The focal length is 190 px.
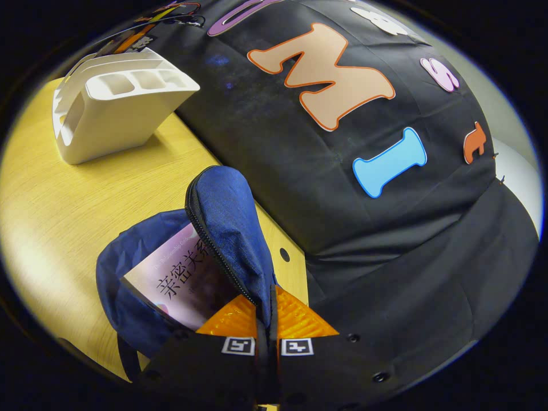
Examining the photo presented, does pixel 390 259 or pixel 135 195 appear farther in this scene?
pixel 390 259

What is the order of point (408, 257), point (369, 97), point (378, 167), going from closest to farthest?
point (369, 97) < point (378, 167) < point (408, 257)

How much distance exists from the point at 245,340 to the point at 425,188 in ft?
2.36

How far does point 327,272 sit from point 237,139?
0.69m

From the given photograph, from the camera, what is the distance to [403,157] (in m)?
0.46

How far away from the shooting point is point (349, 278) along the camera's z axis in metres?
0.71

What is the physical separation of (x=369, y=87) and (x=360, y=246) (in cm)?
62.8

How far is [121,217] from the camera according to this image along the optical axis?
190mm

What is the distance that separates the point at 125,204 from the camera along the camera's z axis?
0.676ft

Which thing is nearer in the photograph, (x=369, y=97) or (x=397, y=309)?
(x=369, y=97)

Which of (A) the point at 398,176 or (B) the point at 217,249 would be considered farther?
(A) the point at 398,176

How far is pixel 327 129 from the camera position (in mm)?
458

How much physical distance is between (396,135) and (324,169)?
271 mm

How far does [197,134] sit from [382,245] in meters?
0.82

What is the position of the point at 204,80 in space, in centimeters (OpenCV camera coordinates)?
(-21.5, -44.9, 41.5)

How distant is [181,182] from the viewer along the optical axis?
1.175ft

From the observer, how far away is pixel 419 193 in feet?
1.64

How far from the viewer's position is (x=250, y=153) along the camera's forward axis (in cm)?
53.3

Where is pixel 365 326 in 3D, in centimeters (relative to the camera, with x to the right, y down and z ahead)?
(42.1, 61.5, 57.4)

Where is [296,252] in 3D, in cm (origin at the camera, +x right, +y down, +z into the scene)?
(8.6, 20.2, 66.8)

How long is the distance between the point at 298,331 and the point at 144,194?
30.6cm

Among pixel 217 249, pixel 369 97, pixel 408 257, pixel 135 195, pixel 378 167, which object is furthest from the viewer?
pixel 408 257

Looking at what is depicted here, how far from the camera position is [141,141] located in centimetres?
28.3
